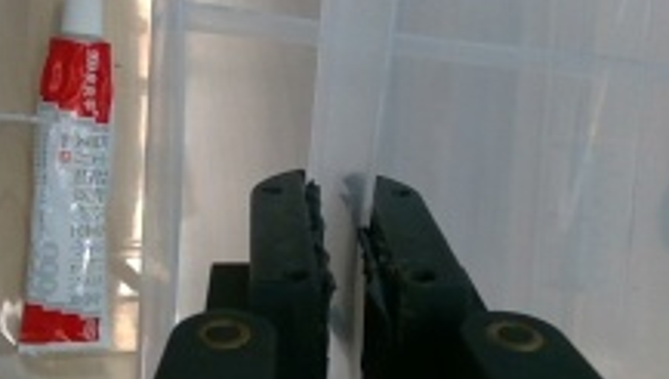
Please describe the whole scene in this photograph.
Two black gripper jaws extend from the bottom of the image over a translucent plastic container with a dividing wall. A red and whitish-grey tube with printed lettering and a white cap lies to the left of the container. The surface beneath the tube is a pale tan colour.
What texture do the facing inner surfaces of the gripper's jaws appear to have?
Rough and jagged.
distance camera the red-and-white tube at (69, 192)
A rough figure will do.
roughly 23 centimeters
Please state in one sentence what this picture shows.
The picture shows a black two-jawed gripper positioned above a translucent, divided plastic container, with a red and whitish-grey tube lying beside it.
